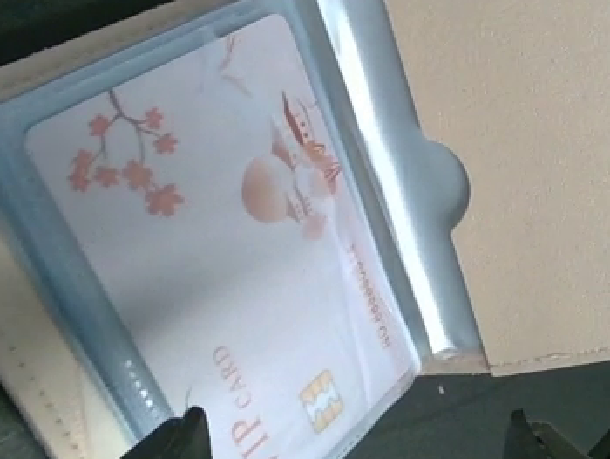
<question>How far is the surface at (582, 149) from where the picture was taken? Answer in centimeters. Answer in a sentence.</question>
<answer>The surface at (582, 149) lies at roughly 13.7cm from the camera.</answer>
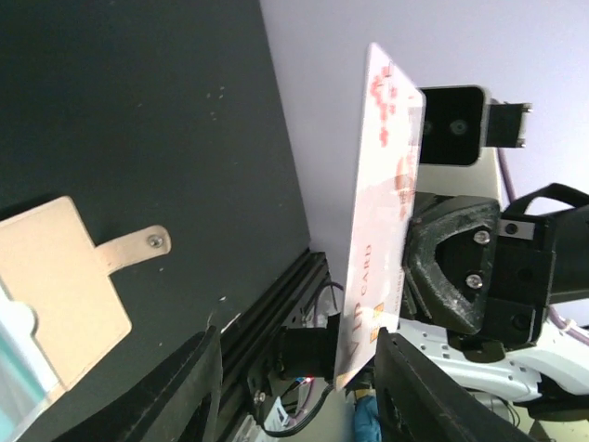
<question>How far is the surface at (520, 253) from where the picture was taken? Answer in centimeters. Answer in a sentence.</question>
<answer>The surface at (520, 253) lies at roughly 17.9cm from the camera.</answer>
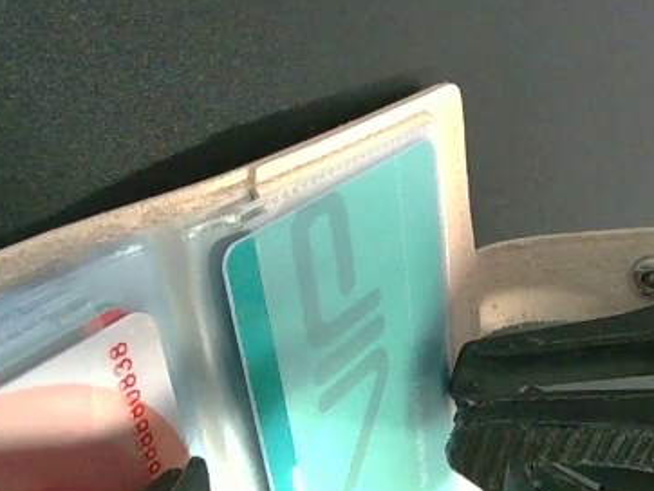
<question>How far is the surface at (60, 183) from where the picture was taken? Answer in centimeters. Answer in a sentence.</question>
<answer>The surface at (60, 183) lies at roughly 8.8cm from the camera.</answer>
